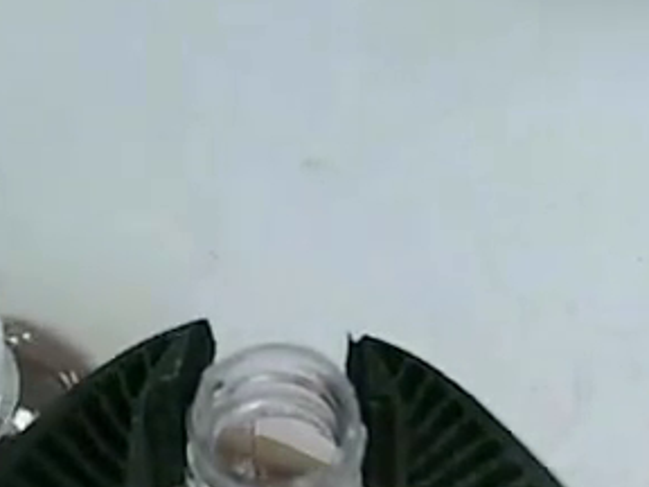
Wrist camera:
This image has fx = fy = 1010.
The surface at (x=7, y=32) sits thirty-one centimetres from the camera.
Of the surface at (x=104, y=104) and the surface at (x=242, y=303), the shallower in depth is the surface at (x=242, y=303).
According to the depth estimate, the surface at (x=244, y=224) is twenty-seven centimetres from the camera.
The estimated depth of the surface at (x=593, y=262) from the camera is twenty-seven centimetres.
